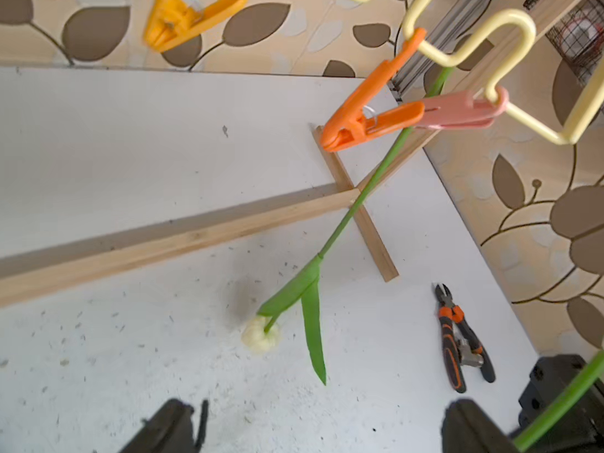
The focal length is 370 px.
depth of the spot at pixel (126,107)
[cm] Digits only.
50.5
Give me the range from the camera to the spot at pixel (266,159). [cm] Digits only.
57.8
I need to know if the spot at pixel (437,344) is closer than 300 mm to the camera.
no
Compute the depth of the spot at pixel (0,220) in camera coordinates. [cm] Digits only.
39.0
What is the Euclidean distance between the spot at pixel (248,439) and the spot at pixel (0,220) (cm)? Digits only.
32.9
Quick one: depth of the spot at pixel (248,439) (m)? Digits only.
0.408
